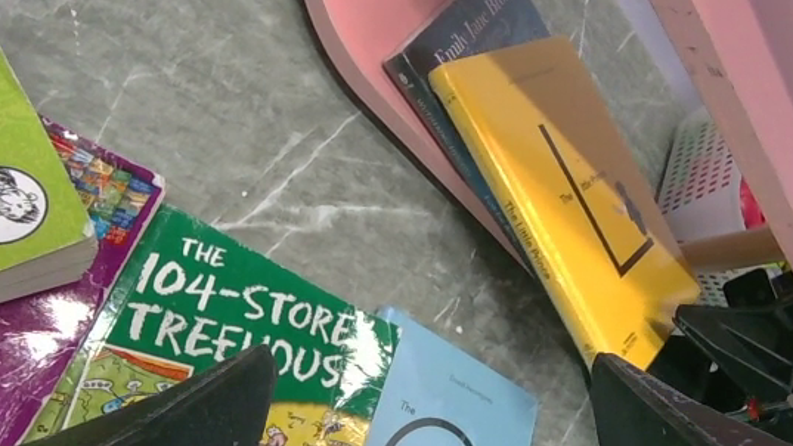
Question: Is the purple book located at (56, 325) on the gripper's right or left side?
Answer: The lateral correction needed for the purple book located at (56, 325) is to the left.

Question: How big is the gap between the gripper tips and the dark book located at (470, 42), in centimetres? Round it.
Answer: Distance from the claw tips to the dark book located at (470, 42) is estimated at 27 centimetres.

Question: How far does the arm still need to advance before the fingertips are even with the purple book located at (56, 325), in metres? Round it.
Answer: The forward offset of the purple book located at (56, 325) from the gripper's fingertips along the tool axis is 0.04 metres.

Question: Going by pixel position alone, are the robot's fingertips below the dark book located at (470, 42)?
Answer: Yes.

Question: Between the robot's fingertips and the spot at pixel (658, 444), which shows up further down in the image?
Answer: The spot at pixel (658, 444) is further down in the image.

